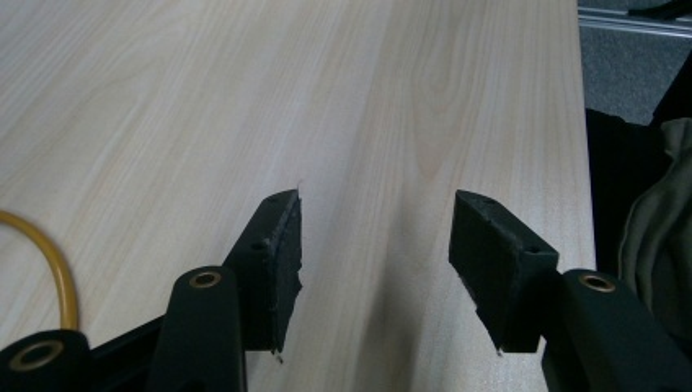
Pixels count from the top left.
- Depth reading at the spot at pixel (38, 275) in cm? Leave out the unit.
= 14.9
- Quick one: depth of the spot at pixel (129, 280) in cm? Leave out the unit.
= 14.7
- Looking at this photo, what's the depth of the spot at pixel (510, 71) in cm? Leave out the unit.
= 18.8
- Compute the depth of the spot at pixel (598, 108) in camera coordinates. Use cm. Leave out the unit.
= 100.4
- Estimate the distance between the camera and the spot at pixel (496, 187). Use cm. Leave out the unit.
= 15.7
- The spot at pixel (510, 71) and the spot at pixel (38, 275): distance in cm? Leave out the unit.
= 24.3
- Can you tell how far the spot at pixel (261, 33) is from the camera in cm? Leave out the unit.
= 21.0
